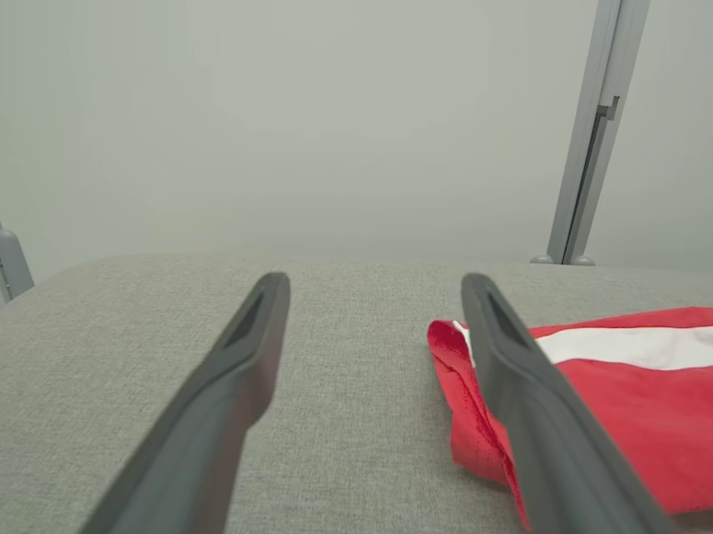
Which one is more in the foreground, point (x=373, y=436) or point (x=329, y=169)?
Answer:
Point (x=373, y=436).
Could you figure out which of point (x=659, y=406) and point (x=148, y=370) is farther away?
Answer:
Point (x=148, y=370).
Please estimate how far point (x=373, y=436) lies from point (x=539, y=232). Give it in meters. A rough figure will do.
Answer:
0.59 m.
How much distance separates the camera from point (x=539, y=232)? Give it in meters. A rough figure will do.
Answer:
0.74 m.
